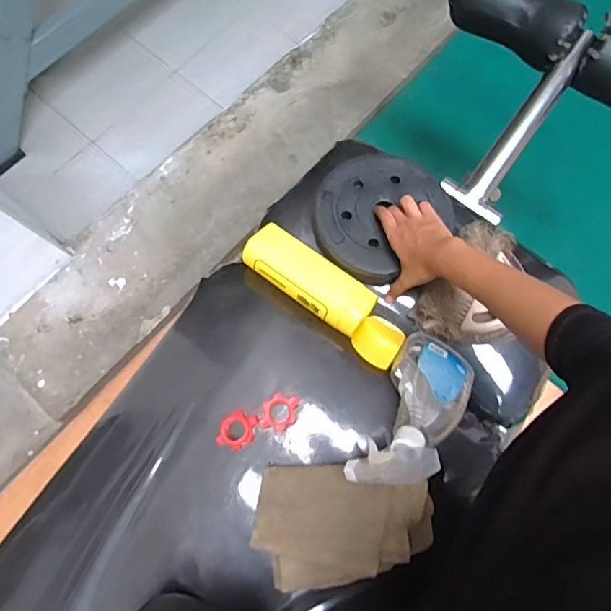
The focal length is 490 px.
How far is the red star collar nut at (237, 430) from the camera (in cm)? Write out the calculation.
Opposite edges: (245, 412), (230, 450)
True span ~ 4.7 cm
Apparent span = sqrt((245 - 230)**2 + (450 - 412)**2) = 41 px
Depth = focal length * true span / apparent span = 490 * 4.7 / 41 = 56.2 cm
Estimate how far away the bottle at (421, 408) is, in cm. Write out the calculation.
Opposite edges: (440, 341), (372, 484)
True span ~ 18.0 cm
Apparent span = sqrt((440 - 372)**2 + (484 - 341)**2) = 158 px
Depth = focal length * true span / apparent span = 490 * 18.0 / 158 = 55.8 cm
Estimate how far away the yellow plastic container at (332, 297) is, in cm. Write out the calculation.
Opposite edges: (253, 234), (399, 351)
True span ~ 25.0 cm
Apparent span = sqrt((399 - 253)**2 + (351 - 234)**2) = 187 px
Depth = focal length * true span / apparent span = 490 * 25.0 / 187 = 65.5 cm
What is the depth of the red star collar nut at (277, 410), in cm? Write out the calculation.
Opposite edges: (279, 393), (279, 433)
True span ~ 4.6 cm
Apparent span = 433 - 393 = 40 px
Depth = focal length * true span / apparent span = 490 * 4.6 / 40 = 56.4 cm
